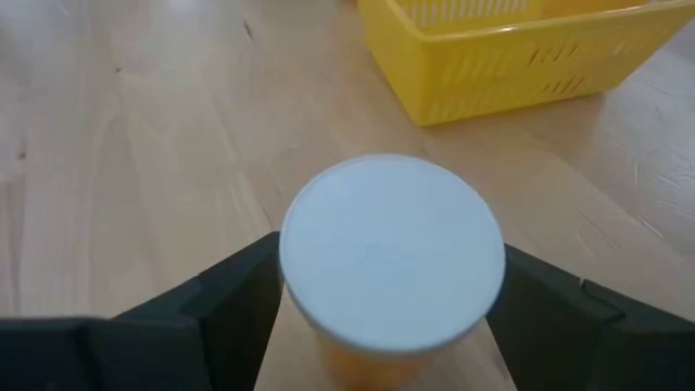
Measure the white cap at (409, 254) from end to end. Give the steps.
True size ~ 4.5 cm
Edge pixels: (280, 254), (504, 254)
Size in the image = 504 - 280 = 224 px
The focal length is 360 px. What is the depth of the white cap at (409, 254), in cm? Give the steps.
Distance = focal length * true size / size in the image = 360 * 4.5 / 224 = 7.2 cm
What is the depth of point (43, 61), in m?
0.229
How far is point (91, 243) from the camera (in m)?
0.146
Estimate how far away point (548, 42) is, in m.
0.151
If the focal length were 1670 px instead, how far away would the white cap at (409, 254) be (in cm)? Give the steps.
Distance = focal length * true size / size in the image = 1670 * 4.5 / 224 = 33.5 cm
